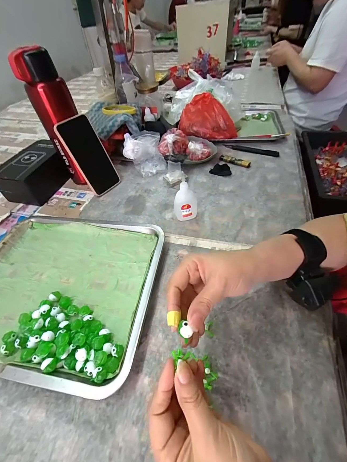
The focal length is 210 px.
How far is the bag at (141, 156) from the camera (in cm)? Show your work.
Edge pixels: (144, 130), (144, 176)
True size across the view ≈ 12.2 cm
Apparent size = 176 - 130 = 46 px
Distance from the camera = focal length × true size / apparent size = 210 × 12.2 / 46 = 55.7 cm
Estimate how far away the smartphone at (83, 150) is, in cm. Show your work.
Edge pixels: (68, 118), (110, 190)
True size across the view ≈ 18.8 cm
Apparent size = √((110 - 68)² + (190 - 118)²) = 83 px
Distance from the camera = focal length × true size / apparent size = 210 × 18.8 / 83 = 47.6 cm
